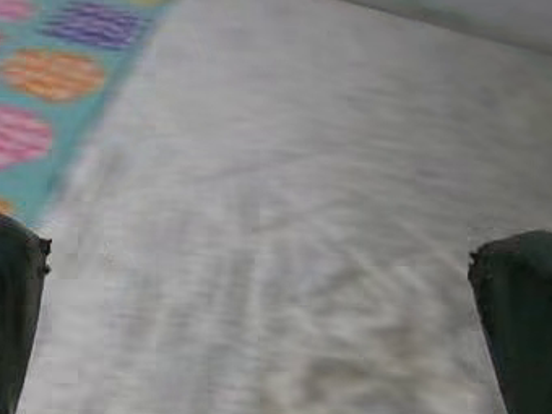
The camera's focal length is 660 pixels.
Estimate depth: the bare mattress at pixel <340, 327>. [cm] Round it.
About 57 cm.
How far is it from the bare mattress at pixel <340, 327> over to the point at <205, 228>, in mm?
Close to 159 mm.
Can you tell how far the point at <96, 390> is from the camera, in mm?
Somewhere near 459 mm.
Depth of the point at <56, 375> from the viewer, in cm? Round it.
The camera is 46 cm from the point at <56, 375>.
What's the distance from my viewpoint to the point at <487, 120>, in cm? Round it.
Maybe 97 cm.
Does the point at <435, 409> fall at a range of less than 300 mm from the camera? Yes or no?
no
